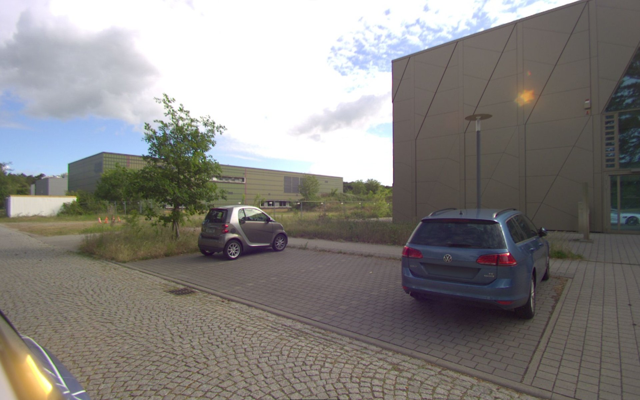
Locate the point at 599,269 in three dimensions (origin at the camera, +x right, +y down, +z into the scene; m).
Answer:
(6.30, 1.51, 7.36)

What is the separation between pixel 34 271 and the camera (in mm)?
8217

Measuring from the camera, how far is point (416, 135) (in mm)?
19344

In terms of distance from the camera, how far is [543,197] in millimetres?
15254

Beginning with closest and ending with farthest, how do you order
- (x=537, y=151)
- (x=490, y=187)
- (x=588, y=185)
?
(x=588, y=185), (x=537, y=151), (x=490, y=187)

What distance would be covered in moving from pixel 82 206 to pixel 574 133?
50333mm

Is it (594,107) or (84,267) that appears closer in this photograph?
(84,267)

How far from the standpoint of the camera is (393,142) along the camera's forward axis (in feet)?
66.8

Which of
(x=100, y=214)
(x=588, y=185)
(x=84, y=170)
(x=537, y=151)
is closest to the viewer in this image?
(x=588, y=185)

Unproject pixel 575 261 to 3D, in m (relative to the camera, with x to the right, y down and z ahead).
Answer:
(6.46, 1.52, 8.25)

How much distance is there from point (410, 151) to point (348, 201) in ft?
196

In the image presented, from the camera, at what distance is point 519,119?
15863mm

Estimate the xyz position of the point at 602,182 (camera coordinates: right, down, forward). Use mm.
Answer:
(12003, -653, 13894)

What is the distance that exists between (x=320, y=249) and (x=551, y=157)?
1165 cm

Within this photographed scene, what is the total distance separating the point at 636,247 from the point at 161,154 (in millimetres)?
15783

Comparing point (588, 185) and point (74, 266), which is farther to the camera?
point (588, 185)

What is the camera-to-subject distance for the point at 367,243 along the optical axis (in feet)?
41.5

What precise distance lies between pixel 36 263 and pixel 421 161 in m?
17.5

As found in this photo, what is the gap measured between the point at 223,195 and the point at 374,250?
7.10m

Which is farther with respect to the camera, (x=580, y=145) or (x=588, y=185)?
(x=580, y=145)

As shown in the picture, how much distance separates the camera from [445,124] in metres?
18.2

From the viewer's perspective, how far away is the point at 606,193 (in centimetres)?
1382

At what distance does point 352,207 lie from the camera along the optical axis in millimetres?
70495
